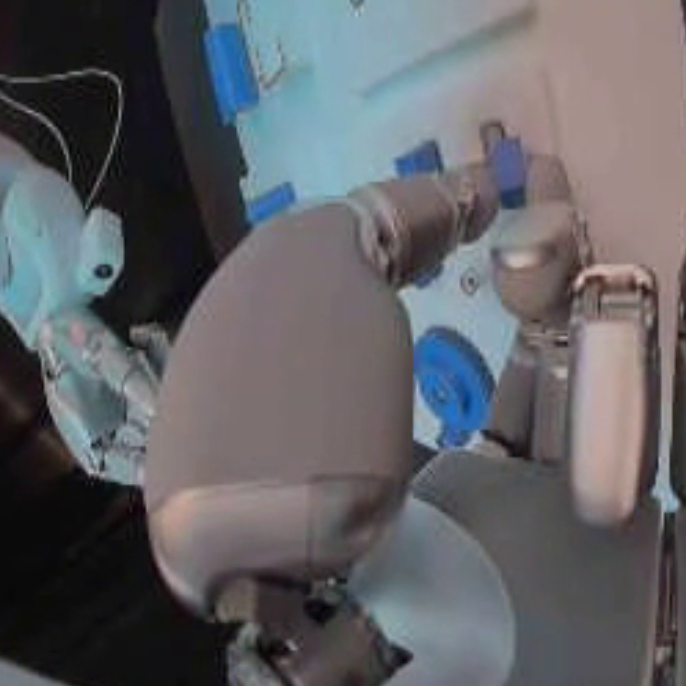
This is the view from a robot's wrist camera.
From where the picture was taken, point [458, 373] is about 7.8 inches away.
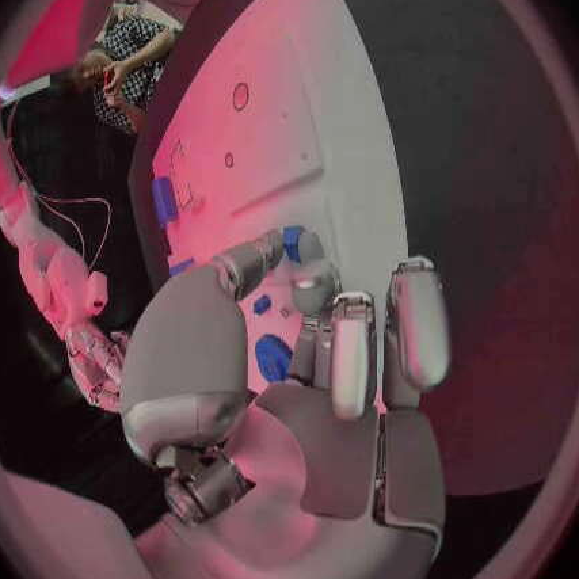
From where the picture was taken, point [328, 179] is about 4.7 inches away.
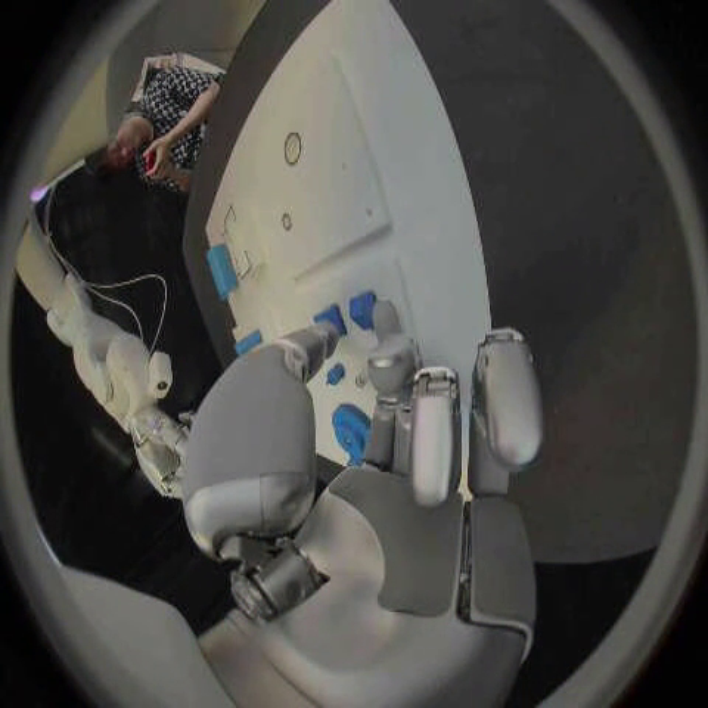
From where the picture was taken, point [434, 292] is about 4.5 inches away.
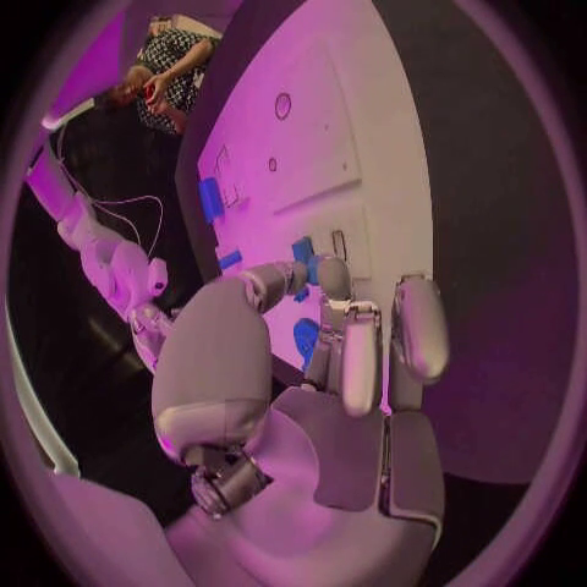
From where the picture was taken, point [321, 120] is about 4.2 inches away.
